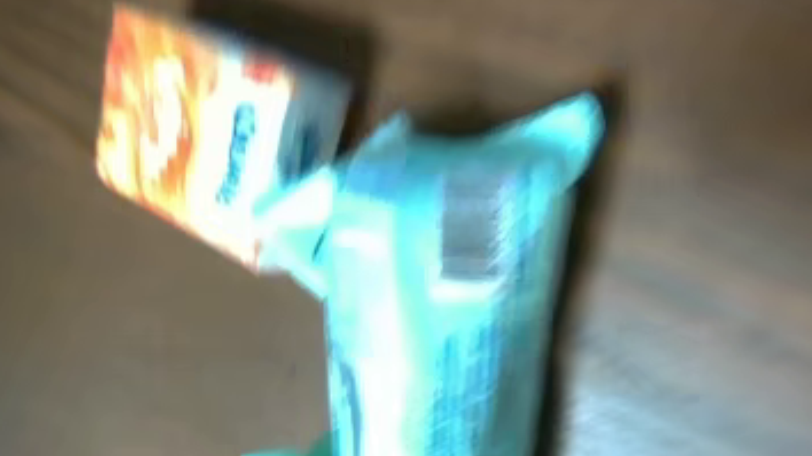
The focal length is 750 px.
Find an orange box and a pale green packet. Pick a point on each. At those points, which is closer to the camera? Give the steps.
Orange box: pixel (219, 113), depth ≈ 18.3 cm
Pale green packet: pixel (418, 232), depth ≈ 15.3 cm
Compare the depths: 15.3 < 18.3
Closer: pale green packet
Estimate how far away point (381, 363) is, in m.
0.155
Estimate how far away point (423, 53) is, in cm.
18.6
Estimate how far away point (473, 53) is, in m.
0.179
